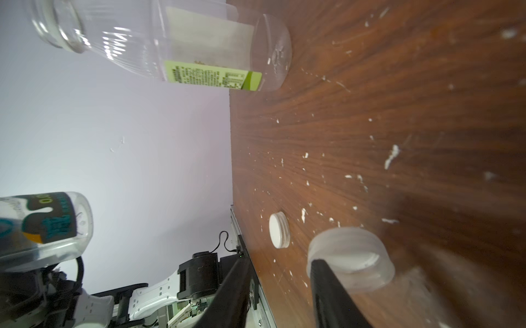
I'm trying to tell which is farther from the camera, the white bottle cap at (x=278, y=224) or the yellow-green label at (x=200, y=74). The white bottle cap, it's more distant.
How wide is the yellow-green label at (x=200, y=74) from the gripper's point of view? I'd estimate 0.019 meters.
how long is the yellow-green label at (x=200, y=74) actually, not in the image close to 0.090 meters
